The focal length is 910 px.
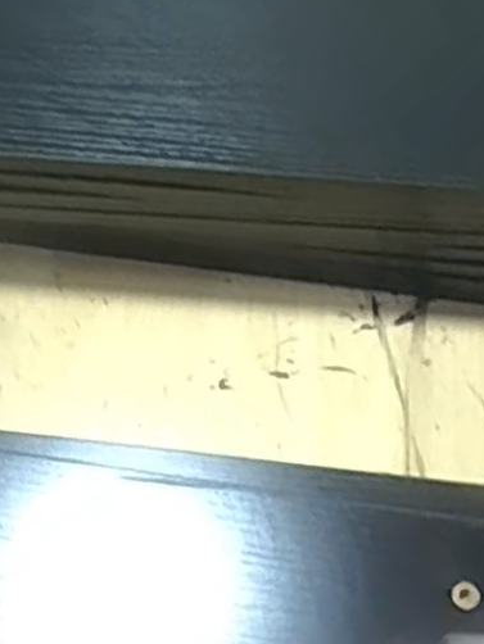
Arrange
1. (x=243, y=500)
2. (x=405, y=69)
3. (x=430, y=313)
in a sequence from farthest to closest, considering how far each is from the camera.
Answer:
1. (x=430, y=313)
2. (x=405, y=69)
3. (x=243, y=500)

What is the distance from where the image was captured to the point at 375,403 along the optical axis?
1.691 ft

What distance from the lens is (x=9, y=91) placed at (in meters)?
0.467

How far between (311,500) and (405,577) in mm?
56

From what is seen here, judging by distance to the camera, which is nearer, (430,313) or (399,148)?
(399,148)

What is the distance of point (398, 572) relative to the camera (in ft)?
1.388

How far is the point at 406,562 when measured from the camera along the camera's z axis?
424 millimetres

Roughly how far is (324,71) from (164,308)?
0.168 meters

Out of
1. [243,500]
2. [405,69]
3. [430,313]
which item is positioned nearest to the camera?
[243,500]

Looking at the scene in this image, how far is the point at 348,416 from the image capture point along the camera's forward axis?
512mm

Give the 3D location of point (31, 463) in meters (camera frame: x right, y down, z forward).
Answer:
(-0.105, 0.071, 0.450)

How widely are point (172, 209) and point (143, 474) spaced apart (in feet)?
0.488

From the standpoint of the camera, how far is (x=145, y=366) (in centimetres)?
52.6

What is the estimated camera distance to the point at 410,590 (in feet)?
1.378

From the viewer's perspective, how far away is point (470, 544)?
16.70 inches

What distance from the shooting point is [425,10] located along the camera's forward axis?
50.8cm

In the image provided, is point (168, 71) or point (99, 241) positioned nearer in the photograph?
point (168, 71)

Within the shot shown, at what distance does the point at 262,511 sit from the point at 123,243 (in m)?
0.195

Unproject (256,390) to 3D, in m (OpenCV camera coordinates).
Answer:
(0.008, 0.040, 0.522)

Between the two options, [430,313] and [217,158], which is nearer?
[217,158]

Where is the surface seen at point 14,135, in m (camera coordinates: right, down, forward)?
(-0.114, -0.094, 0.460)

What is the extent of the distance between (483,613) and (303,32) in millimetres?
309

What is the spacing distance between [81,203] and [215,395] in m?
0.131
